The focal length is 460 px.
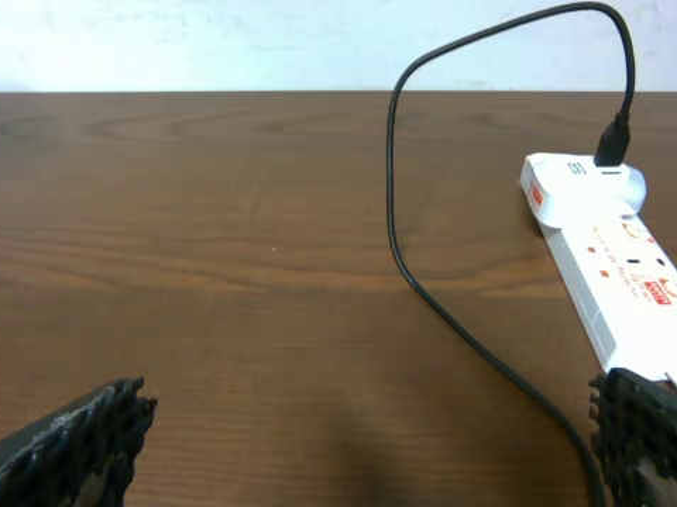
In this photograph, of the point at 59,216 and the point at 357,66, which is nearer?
the point at 59,216

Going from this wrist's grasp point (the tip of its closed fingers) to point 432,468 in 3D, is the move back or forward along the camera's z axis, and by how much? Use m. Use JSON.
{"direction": "forward", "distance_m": 0.115}

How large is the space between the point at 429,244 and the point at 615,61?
0.394 metres

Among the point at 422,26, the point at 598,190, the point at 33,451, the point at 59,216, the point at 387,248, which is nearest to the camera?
the point at 33,451

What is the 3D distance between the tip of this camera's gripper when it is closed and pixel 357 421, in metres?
0.145

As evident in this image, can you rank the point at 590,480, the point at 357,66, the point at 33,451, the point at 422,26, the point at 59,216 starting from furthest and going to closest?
1. the point at 357,66
2. the point at 422,26
3. the point at 59,216
4. the point at 590,480
5. the point at 33,451

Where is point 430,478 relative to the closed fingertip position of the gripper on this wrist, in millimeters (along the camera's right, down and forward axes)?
(38, 68, 112)

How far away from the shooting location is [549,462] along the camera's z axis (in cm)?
20.8

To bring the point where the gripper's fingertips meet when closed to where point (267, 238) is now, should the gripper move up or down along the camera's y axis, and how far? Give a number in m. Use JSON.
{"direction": "up", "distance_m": 0.046}

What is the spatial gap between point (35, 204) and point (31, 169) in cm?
7.1

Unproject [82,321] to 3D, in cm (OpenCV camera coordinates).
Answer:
(-16.1, 4.3, 29.4)

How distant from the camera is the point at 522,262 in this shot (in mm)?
310

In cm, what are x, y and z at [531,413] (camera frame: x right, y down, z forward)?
(9.8, 8.1, 22.7)

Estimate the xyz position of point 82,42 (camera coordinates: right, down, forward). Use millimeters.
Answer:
(-307, -254, 558)

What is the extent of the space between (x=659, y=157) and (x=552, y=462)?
0.343 meters

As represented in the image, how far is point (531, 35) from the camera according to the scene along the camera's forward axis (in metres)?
0.514

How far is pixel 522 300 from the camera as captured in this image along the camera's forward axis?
284 millimetres

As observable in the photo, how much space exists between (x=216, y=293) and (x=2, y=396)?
0.412 feet

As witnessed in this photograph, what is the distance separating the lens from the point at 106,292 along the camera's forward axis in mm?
313

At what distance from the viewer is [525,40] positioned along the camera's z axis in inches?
20.39

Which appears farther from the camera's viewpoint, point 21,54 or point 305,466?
point 21,54

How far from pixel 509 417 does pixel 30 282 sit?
323 millimetres

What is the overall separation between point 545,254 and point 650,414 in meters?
0.262

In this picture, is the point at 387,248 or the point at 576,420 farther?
the point at 387,248

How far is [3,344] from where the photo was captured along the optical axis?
0.284 meters

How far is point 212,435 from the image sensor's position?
0.230m

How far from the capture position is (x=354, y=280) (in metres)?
0.307
